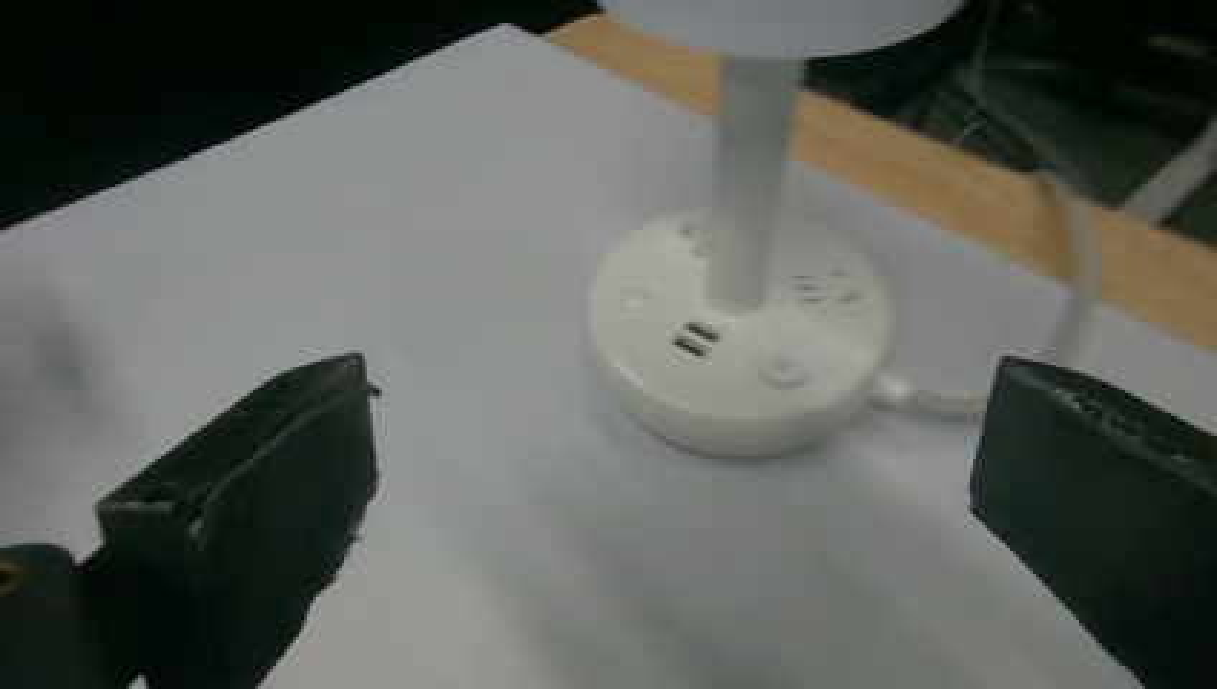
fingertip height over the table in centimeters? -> about 11.4 centimetres
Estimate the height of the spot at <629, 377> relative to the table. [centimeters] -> about 2.8 centimetres
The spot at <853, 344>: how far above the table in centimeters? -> about 3.1 centimetres
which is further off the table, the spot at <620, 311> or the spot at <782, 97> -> the spot at <782, 97>
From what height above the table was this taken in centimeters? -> about 20.4 centimetres
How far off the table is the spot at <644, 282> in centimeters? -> about 3.0 centimetres
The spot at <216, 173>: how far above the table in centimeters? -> about 0.0 centimetres
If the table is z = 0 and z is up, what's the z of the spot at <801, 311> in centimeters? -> about 3.1 centimetres
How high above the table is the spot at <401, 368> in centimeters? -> about 0.0 centimetres
